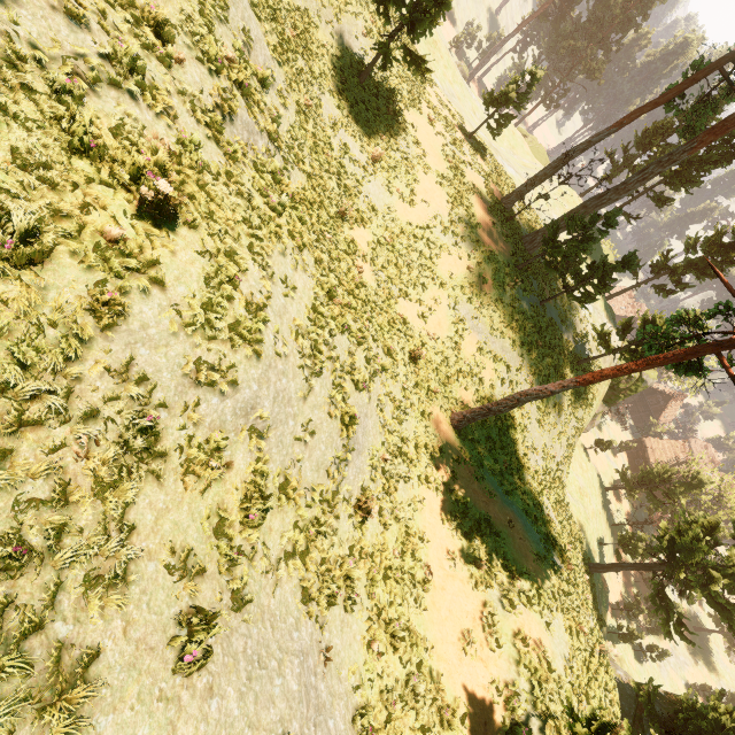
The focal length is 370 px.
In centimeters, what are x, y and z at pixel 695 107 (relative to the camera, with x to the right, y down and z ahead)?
(2131, -1691, 2389)

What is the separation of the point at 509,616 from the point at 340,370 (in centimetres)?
1035

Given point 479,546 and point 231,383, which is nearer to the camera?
point 231,383

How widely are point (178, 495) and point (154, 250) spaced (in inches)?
150

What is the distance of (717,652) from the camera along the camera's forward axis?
5725cm

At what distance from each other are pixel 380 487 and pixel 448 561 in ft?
13.0

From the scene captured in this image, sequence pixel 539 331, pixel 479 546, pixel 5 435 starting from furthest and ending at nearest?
pixel 539 331 > pixel 479 546 > pixel 5 435

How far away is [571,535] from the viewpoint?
89.1 ft

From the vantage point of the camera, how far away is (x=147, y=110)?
7027 millimetres

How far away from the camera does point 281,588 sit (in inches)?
278

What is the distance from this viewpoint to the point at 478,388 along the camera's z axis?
814 inches

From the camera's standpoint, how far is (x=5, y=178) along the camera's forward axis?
4.41 metres

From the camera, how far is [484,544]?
14594 millimetres

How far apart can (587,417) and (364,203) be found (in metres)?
29.5

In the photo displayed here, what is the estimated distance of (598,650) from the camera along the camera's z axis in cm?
1606

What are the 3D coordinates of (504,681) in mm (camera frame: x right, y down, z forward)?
(4140, 9475, 11086)

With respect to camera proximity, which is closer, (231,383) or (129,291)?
(129,291)

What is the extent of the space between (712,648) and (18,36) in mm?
92079

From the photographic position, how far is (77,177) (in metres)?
5.14

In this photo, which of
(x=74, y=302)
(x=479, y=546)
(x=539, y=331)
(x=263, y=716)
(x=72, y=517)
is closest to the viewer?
(x=72, y=517)

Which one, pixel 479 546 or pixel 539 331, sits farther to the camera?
pixel 539 331

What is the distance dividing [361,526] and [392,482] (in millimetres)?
2540

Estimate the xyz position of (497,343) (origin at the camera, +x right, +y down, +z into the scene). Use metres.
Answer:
(7.84, -1.42, 22.11)
